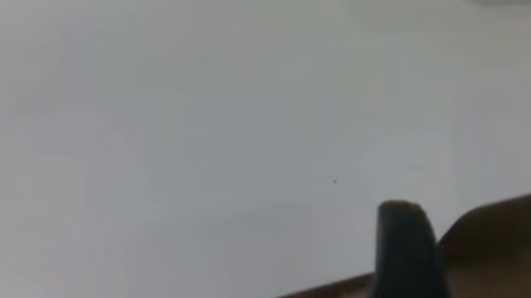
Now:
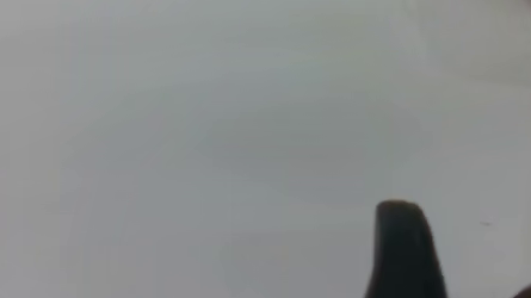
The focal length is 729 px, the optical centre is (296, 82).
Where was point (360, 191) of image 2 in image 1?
[302, 156]
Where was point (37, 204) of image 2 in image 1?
[6, 223]
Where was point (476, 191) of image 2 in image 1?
[404, 137]
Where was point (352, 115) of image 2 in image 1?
[283, 85]
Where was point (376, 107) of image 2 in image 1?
[304, 74]
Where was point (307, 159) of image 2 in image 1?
[249, 135]
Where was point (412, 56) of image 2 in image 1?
[330, 17]
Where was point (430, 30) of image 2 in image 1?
out of view
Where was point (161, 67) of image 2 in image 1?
[94, 68]
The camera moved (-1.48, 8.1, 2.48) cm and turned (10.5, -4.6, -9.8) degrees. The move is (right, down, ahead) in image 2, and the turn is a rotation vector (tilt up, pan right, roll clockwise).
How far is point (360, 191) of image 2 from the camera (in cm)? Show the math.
Same point in image 1: (302, 156)
Lens distortion: small
Corrected for the turn = (302, 156) rotated by (-10.5, 4.6, 9.8) degrees = (337, 300)
Disparity in y = 300 - 191 = 109 px
Pixels from centre = 300 - 82 = 218 px
Depth = (focal length * move down - pixels from centre * move ahead) / disparity = (729 * 8.1 - 218 * 2.48) / 109 = (5904.9 - 540.64) / 109 = 5364.26 / 109 = 49.2 cm
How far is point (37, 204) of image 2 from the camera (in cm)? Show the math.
Same point in image 1: (6, 223)
Lens distortion: small
Corrected for the turn = (6, 223) rotated by (-10.5, 4.6, 9.8) degrees = (29, 312)
Disparity in y = 312 - 204 = 108 px
Pixels from centre = 312 - 82 = 230 px
Depth = (focal length * move down - pixels from centre * move ahead) / disparity = (729 * 8.1 - 230 * 2.48) / 108 = (5904.9 - 570.4) / 108 = 5334.5 / 108 = 49.4 cm
